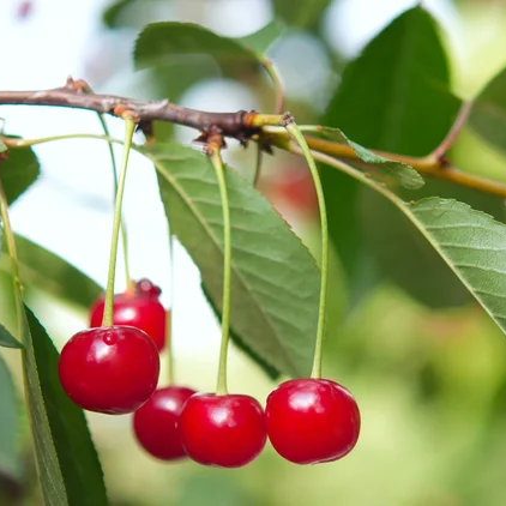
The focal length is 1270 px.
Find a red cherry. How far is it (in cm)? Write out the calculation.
Position in the image: (109, 369)
Opposite edges: (58, 371), (160, 367)
Span in pixels = sqrt((160 - 58)^2 + (371 - 367)^2) = 102 px
Physical span: about 1.9 cm
Depth = focal length * physical span / span in pixels = 1270 * 1.9 / 102 = 23.7 cm
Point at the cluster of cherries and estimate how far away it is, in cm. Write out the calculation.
Position in the image: (190, 411)
Opposite edges: (62, 349), (350, 450)
Span in pixels = sqrt((350 - 62)^2 + (450 - 349)^2) = 305 px
Physical span: about 5.8 cm
Depth = focal length * physical span / span in pixels = 1270 * 5.8 / 305 = 24.2 cm
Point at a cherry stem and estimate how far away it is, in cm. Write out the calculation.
Position in the image: (324, 245)
Opposite edges: (293, 122), (321, 374)
Span in pixels = sqrt((321 - 293)^2 + (374 - 122)^2) = 254 px
Physical span: about 5.0 cm
Depth = focal length * physical span / span in pixels = 1270 * 5.0 / 254 = 25.0 cm
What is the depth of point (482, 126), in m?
0.363
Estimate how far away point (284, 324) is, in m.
0.279
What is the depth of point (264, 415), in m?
0.252
